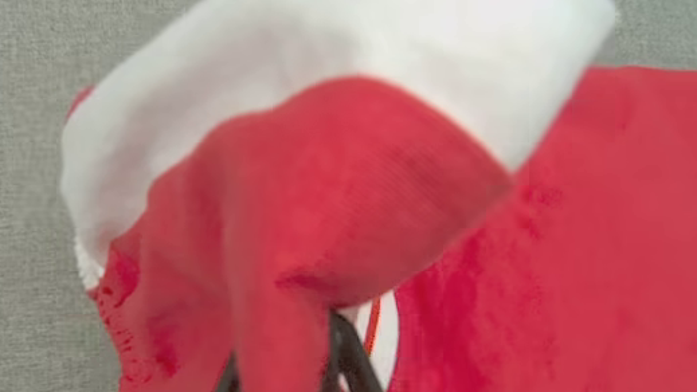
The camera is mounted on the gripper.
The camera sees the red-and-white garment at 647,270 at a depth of 25.3 cm.
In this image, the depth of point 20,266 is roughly 23.0 cm.
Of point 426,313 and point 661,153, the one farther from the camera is point 661,153.
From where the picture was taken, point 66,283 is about 23.1 cm away.
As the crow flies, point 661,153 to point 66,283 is 23.0 cm.
